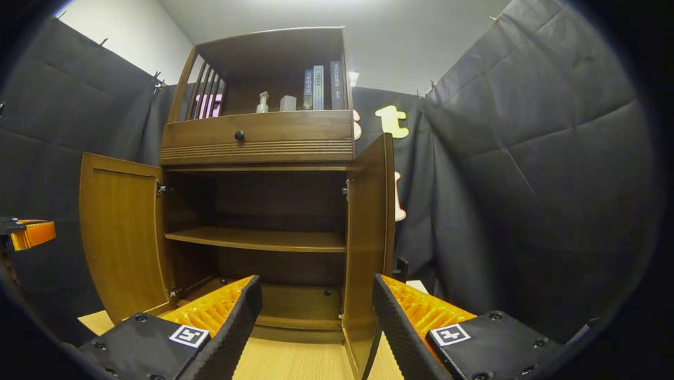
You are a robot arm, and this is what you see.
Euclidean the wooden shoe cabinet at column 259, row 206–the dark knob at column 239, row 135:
42.7cm
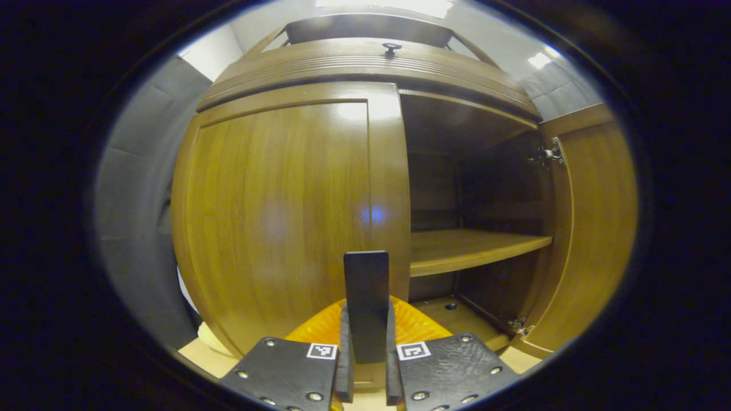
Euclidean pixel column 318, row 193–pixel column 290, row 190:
2.7cm
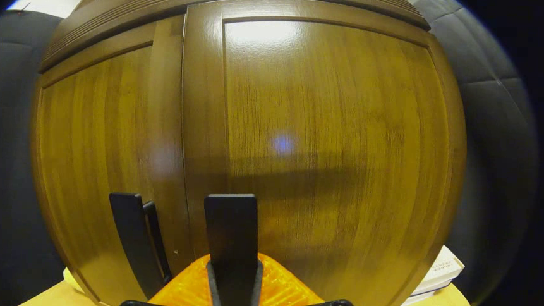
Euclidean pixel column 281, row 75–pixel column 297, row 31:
4.9cm
